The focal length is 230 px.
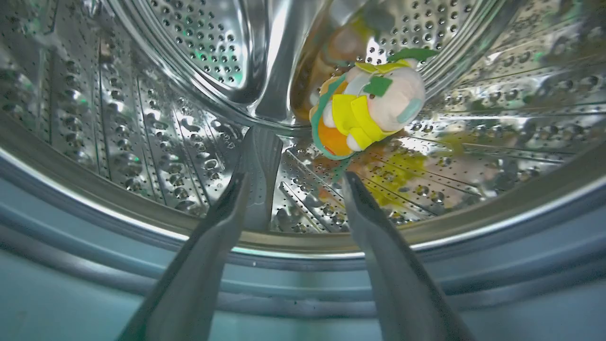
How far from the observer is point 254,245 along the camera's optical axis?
0.15 meters

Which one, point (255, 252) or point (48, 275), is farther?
point (255, 252)

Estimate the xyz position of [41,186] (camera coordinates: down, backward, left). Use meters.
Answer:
(0.011, -0.111, 0.131)

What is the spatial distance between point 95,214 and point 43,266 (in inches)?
1.27

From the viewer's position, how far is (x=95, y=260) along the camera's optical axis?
11.3 centimetres

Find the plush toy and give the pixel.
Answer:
(367,111)

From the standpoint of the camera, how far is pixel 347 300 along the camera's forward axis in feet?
0.39

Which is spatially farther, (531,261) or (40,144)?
(40,144)

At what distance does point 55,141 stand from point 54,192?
34 millimetres

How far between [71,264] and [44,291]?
0.58 inches

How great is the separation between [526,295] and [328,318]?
0.09 metres

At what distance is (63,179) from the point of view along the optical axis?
12.0 cm

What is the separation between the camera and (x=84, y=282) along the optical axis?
0.10 metres

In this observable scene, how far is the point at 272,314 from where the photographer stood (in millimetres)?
120

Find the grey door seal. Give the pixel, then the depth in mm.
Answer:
[94,265], 111 mm

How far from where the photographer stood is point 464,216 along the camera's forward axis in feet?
0.40

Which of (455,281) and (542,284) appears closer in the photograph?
(542,284)

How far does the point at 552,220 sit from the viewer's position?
9.6 cm

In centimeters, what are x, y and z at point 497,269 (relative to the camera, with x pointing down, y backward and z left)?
(4.6, -9.9, -8.8)
